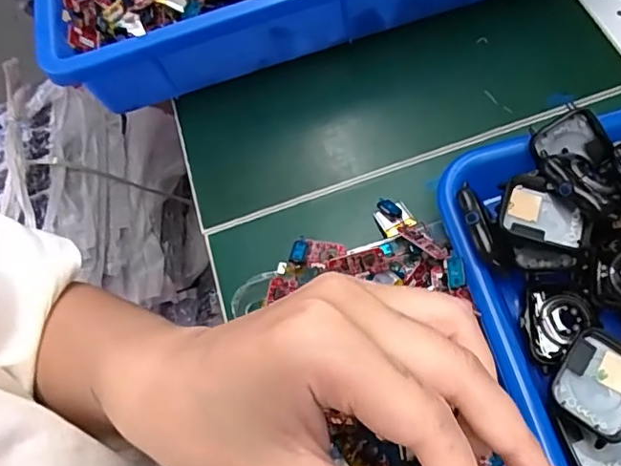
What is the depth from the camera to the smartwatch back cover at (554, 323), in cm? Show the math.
Edges: (547, 286), (547, 369)
Real size parallel to the image plane ≈ 4.0 cm
Apparent size = 369 - 286 = 83 px
Focal length ≈ 530 px
Depth = focal length × real size / apparent size = 530 × 4.0 / 83 = 25.5 cm
